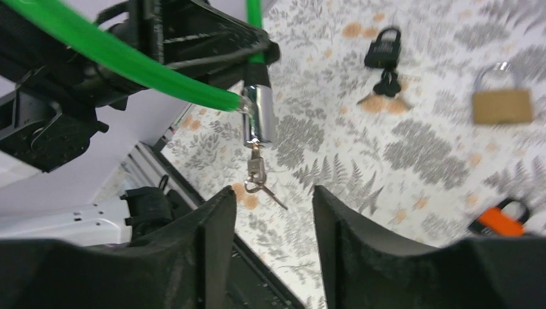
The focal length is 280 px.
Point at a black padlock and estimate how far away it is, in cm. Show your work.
Location: (384, 51)
Edge pixels: (370, 46), (400, 48)
Size in the image = √((400 − 370)² + (48 − 46)²) = 30 px
Actual size ≈ 5.1 cm
Distance from the camera = focal length × actual size ÷ size in the image = 280 × 5.1 ÷ 30 = 47.6 cm
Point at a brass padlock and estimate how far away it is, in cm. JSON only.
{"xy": [501, 105], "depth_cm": 39.0}
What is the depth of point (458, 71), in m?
0.448
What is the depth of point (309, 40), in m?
0.606
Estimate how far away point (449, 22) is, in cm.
48.4
